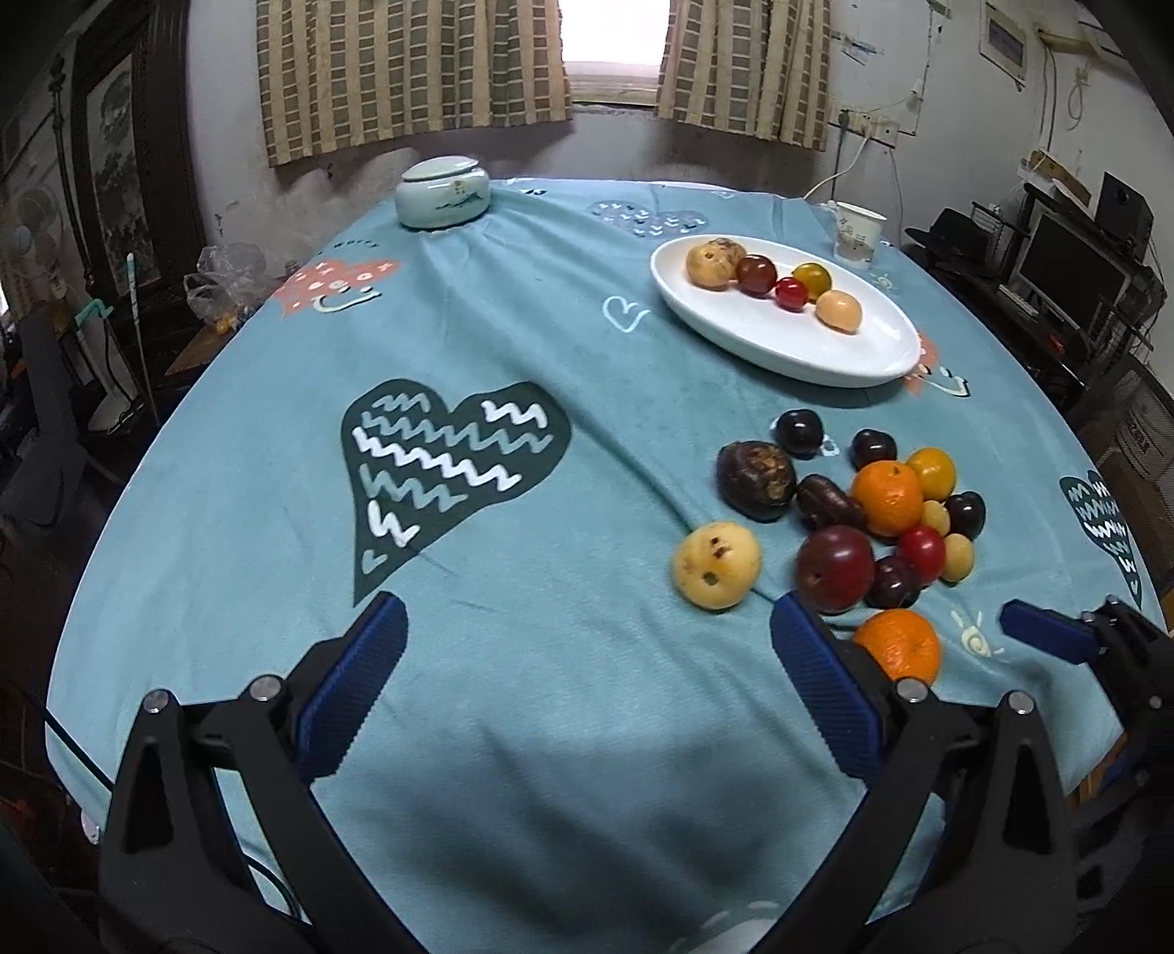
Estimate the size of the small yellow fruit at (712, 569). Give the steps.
Real size ~ 3.9 cm
Opposite edges: (692, 602), (741, 525)
Size in pixels = sqrt((741 - 692)**2 + (602 - 525)**2) = 91 px
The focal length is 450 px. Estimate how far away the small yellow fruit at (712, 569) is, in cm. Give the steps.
Distance = focal length * real size / size in pixels = 450 * 3.9 / 91 = 19.3 cm
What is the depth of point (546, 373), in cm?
29.0
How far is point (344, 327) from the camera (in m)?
0.341
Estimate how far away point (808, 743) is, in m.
0.142
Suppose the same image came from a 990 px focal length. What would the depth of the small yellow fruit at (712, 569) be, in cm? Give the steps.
Distance = focal length * real size / size in pixels = 990 * 3.9 / 91 = 42.4 cm
